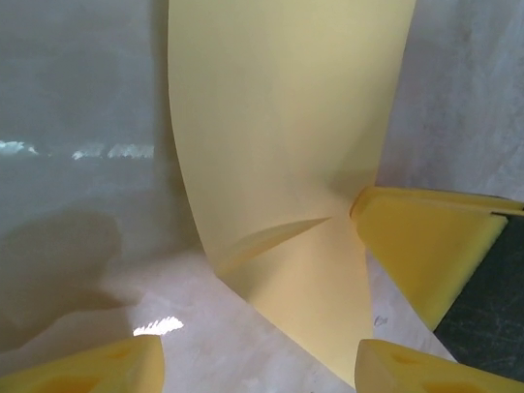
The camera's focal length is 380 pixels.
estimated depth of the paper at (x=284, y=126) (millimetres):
116
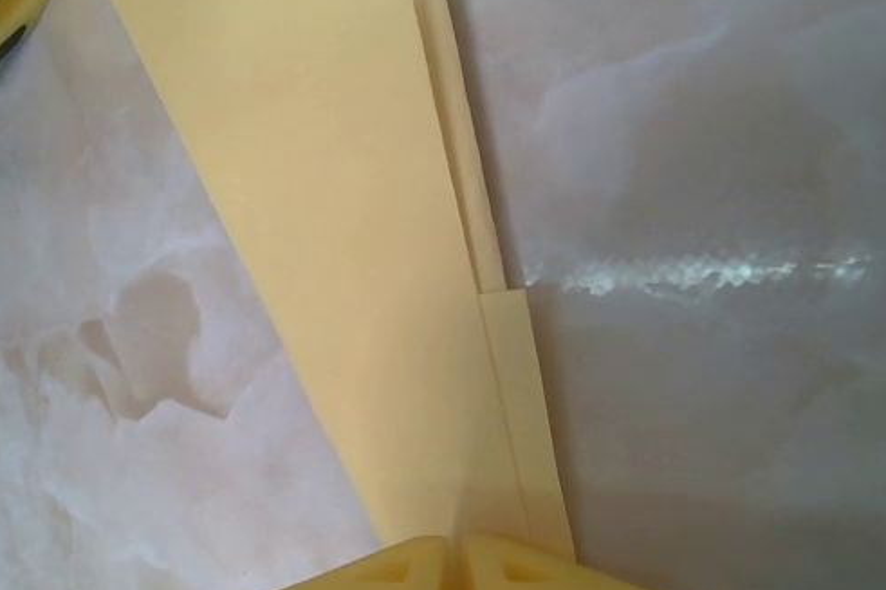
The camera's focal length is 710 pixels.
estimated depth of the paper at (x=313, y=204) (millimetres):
101
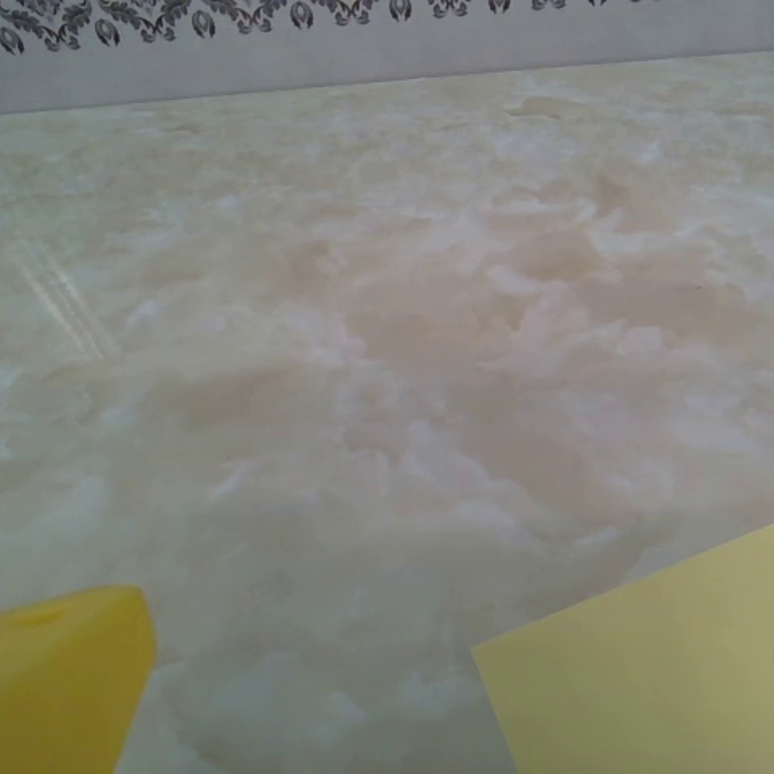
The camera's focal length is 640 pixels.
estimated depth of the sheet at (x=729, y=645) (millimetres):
162
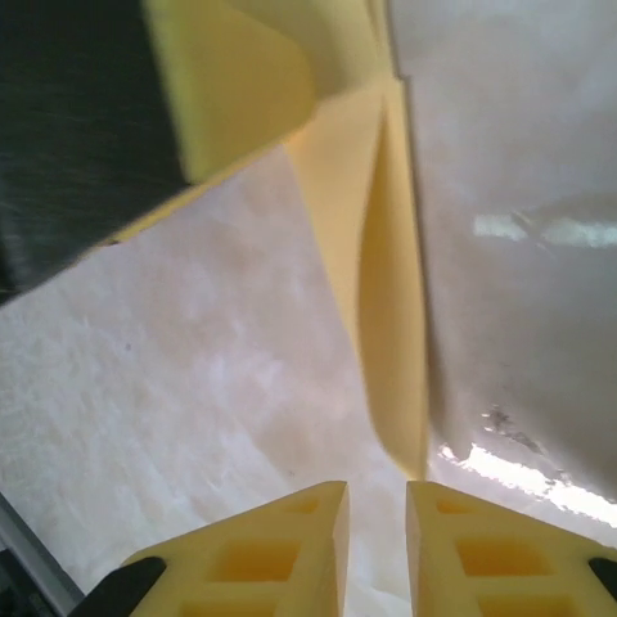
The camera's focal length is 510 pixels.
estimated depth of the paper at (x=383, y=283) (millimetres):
124
